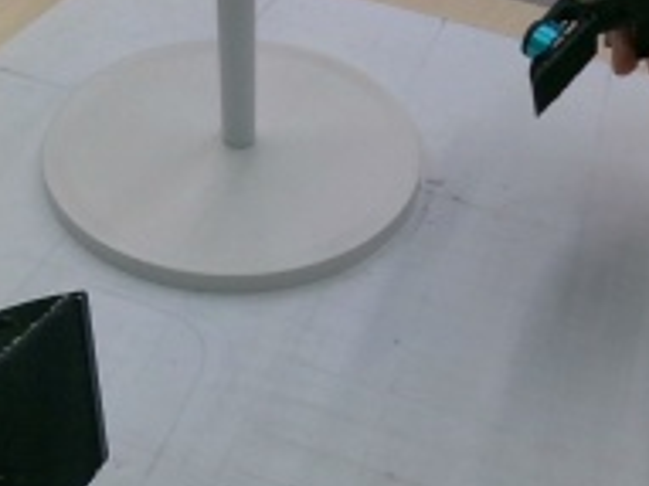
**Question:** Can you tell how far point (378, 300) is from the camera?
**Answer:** Its depth is about 14.5 inches.

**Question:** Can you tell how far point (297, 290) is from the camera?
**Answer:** Its depth is about 14.5 inches.

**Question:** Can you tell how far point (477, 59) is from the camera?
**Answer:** Its depth is about 20.8 inches.

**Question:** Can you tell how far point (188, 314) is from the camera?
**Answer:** Its depth is about 14.0 inches.

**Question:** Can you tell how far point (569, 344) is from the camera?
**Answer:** Its depth is about 14.0 inches.

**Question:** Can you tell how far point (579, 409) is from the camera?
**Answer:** Its depth is about 13.0 inches.

